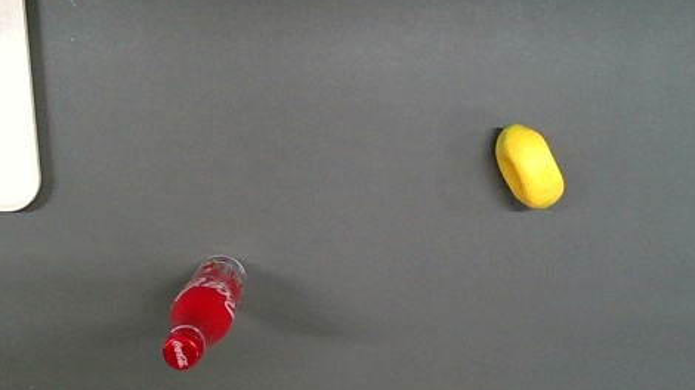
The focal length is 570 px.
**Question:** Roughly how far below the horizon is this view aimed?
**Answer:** Roughly 81°

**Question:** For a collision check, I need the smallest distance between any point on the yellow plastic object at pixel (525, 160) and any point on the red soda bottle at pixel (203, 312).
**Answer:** Roughly 271 millimetres

